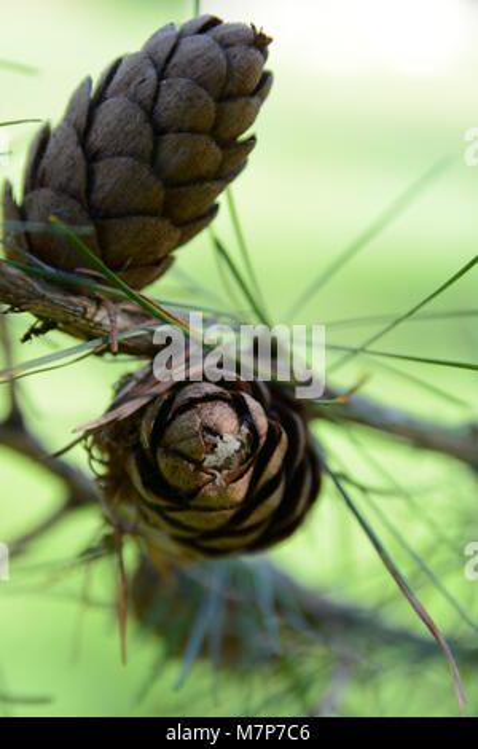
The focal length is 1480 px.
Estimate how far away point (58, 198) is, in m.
0.14
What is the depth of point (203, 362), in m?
0.14
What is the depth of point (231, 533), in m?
0.15
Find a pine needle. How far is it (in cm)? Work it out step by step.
Pixel: (403, 588)
Edges: (324, 464), (464, 709)
Span in the image = √((464 - 324)² + (709 - 464)²) = 282 px
Actual span ≈ 2.7 cm
Depth = focal length × actual span / span in the image = 1480 × 2.7 / 282 = 14.2 cm
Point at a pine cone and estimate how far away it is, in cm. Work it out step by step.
Pixel: (209, 464)
Edges: (94, 437), (317, 490)
Span in the image = √((317 - 94)² + (490 - 437)²) = 229 px
Actual span ≈ 2.2 cm
Depth = focal length × actual span / span in the image = 1480 × 2.2 / 229 = 14.2 cm
